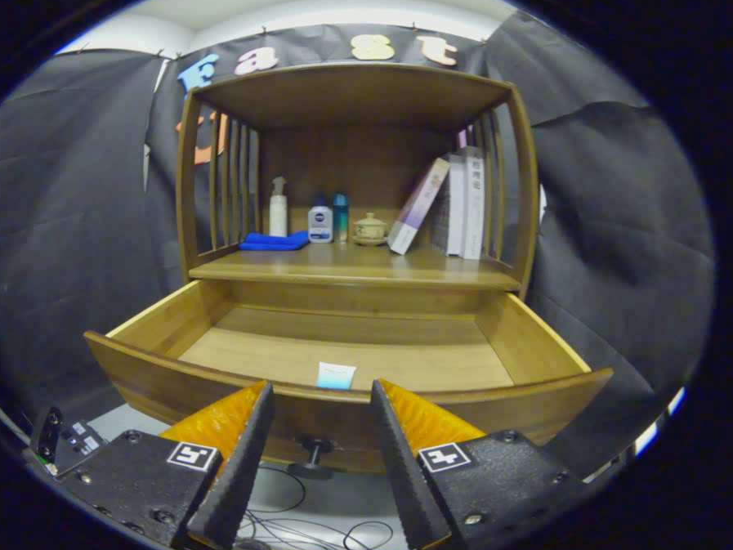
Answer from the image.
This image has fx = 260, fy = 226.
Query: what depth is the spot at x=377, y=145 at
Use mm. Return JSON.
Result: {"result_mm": 612}
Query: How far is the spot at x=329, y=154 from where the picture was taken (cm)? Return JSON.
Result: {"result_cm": 62.0}
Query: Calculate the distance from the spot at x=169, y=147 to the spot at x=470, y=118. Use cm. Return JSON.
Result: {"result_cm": 123.7}
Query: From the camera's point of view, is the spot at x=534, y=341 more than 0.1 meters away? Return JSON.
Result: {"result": true}
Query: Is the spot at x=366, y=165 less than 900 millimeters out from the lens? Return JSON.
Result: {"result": true}
